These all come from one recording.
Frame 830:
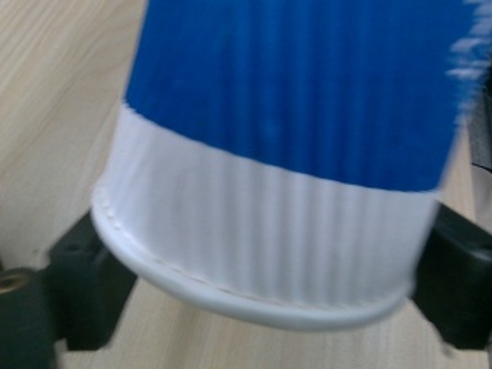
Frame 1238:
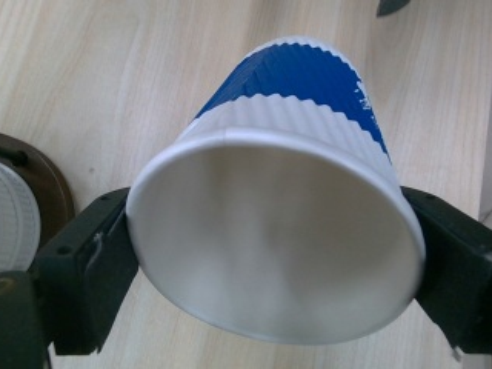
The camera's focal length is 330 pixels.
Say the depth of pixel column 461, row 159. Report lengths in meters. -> 0.212
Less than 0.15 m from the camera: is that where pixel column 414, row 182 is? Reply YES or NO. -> NO.
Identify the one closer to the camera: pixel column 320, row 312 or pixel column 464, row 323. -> pixel column 464, row 323
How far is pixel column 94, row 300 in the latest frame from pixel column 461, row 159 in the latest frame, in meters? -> 0.223
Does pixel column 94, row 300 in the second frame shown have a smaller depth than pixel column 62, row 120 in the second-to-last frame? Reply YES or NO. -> YES.
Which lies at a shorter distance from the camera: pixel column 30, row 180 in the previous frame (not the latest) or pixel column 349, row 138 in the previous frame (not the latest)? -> pixel column 349, row 138 in the previous frame (not the latest)
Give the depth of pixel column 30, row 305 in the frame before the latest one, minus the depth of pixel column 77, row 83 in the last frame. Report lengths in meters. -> -0.136
